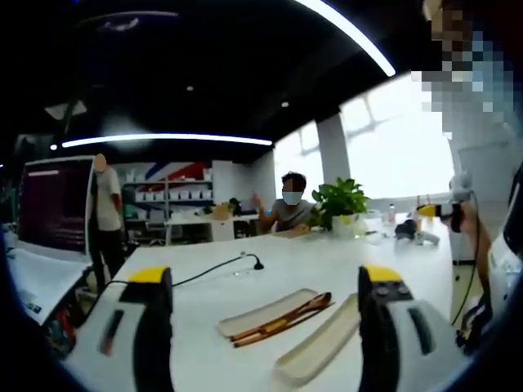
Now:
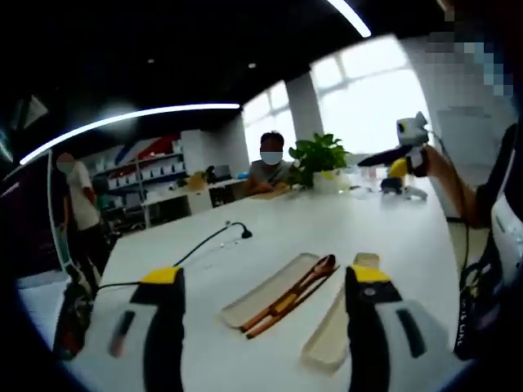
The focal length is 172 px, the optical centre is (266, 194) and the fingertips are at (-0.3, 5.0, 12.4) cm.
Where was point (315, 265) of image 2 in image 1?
[312, 299]
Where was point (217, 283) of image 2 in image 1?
[221, 302]
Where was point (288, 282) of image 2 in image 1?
[283, 309]
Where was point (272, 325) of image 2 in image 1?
[259, 340]
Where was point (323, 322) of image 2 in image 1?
[305, 340]
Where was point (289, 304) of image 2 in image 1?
[279, 327]
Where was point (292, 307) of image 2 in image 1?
[281, 330]
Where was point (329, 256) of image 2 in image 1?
[326, 293]
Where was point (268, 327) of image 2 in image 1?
[255, 342]
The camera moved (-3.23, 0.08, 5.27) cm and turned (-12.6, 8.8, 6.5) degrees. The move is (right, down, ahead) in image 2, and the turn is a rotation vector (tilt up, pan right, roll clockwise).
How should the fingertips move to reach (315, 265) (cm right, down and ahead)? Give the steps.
Same point in image 1: (312, 299)
Lens distortion: too large to triangulate
Estimated depth ≈ 32.7 cm
Right of the camera ≈ 10.3 cm
Down from the camera ≈ 15.0 cm
From the fingertips = (right, down, depth) − fingertips = (10.3, 15.0, 32.7) − (-0.3, 5.0, 12.4) = (10.6, 10.0, 20.3) cm
Would closing now pinch that exact spot? no
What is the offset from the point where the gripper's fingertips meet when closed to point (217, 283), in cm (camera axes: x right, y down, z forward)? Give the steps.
Same point in image 1: (221, 302)
Lens distortion: too large to triangulate
Estimated depth ≈ 32.4 cm
Right of the camera ≈ -10.6 cm
Down from the camera ≈ 19.4 cm
From the fingertips = (right, down, depth) − fingertips = (-10.6, 19.4, 32.4) − (-0.3, 5.0, 12.4) = (-10.3, 14.4, 20.0) cm
Would closing now pinch that exact spot? no
